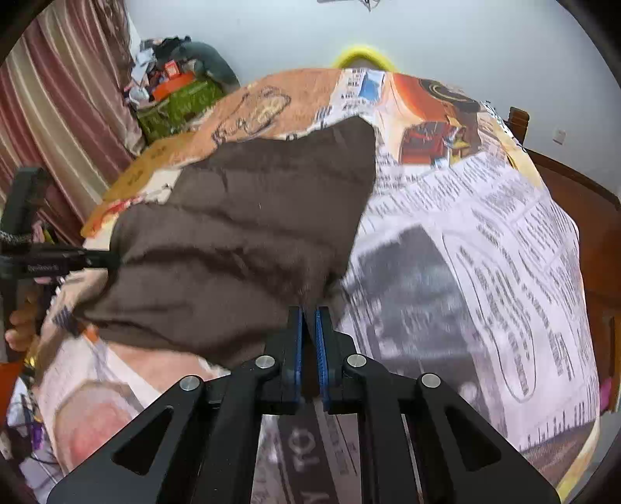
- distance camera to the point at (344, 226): 0.176 m.
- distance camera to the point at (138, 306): 0.160 m.
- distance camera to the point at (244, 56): 1.088 m.
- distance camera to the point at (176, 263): 0.176 m.
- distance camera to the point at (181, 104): 1.098 m.
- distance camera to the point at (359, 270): 0.161 m.
